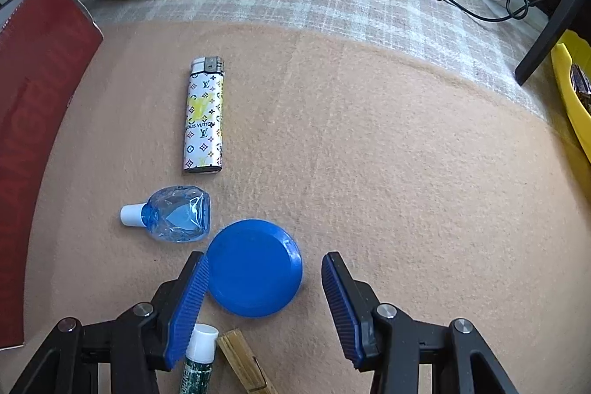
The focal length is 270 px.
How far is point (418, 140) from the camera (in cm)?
14.7
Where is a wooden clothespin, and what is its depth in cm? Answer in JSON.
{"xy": [252, 379], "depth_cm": 11.5}
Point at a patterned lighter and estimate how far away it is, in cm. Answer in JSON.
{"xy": [205, 116], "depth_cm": 15.6}
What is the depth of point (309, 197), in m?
0.147
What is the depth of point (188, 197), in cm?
14.1
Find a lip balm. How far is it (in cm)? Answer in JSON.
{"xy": [197, 379], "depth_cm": 11.5}
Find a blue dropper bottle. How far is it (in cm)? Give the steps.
Position in the image: (175, 213)
Endpoints: (165, 187), (165, 241)
Apparent span = 241 - 187 = 54 px
Real span: about 3.0 cm
Depth = focal length * real span / apparent span = 270 * 3.0 / 54 = 15.0 cm
